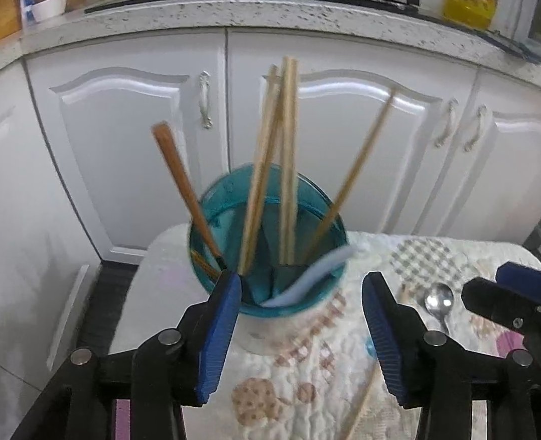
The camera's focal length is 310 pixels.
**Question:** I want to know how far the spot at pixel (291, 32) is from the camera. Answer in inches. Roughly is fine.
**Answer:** It's about 16 inches away.

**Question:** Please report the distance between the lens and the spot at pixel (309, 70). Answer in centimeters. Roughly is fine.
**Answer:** Roughly 46 centimeters from the viewpoint.

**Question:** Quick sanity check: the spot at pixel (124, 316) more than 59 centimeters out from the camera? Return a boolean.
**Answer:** False

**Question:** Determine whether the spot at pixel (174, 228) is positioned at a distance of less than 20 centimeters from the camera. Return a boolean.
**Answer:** False

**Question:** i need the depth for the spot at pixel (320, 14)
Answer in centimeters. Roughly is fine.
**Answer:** Close to 37 centimeters.

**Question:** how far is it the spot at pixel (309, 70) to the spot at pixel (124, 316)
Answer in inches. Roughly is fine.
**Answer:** 17 inches or so.

